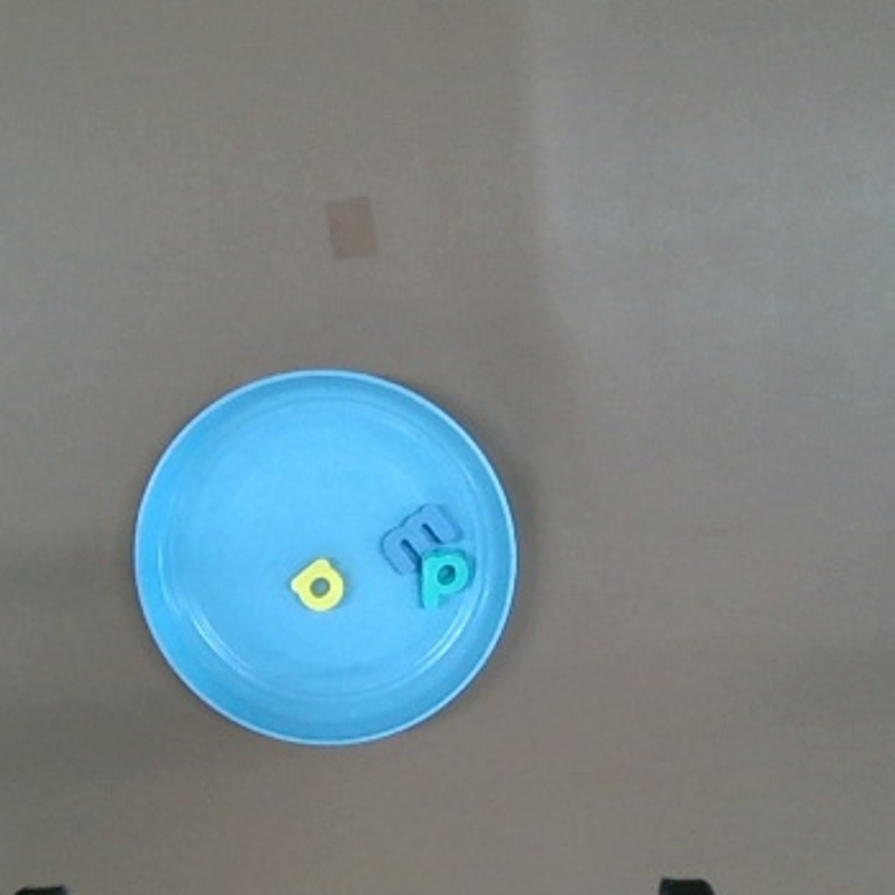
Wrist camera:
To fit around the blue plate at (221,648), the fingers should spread 19.9 centimetres.
